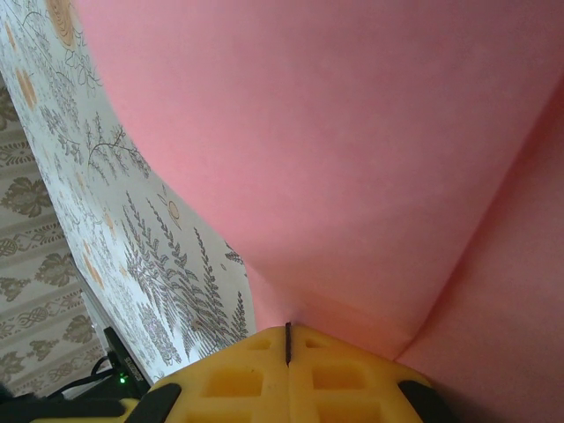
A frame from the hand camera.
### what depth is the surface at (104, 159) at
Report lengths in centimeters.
18.5 cm.

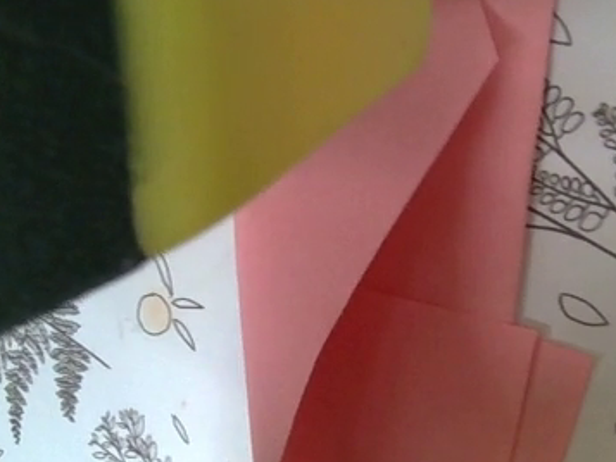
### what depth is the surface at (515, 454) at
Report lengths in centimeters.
8.6 cm.

